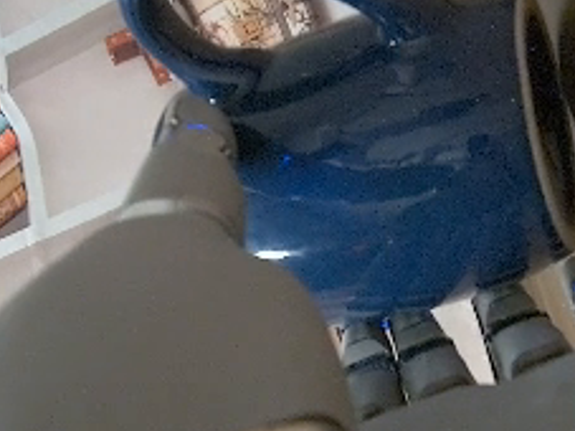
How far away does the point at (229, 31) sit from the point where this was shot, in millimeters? ~560 millimeters
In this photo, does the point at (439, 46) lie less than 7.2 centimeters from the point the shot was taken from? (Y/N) N
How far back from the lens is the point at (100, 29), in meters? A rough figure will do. ~0.61 meters
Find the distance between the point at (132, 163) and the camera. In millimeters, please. ~586 millimeters
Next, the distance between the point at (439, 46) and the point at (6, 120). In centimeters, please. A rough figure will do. ~62 centimeters
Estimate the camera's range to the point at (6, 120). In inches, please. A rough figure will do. ~25 inches
